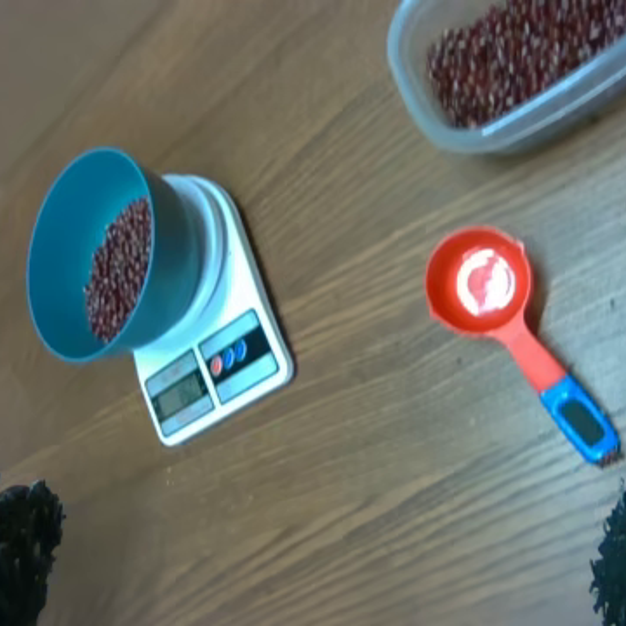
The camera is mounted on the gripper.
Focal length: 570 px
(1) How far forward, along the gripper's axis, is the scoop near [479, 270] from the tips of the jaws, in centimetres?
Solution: Something like 25.4 cm.
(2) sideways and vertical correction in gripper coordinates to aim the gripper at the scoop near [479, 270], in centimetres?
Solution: Move the gripper 8.5 cm to the right and 5.0 cm down.
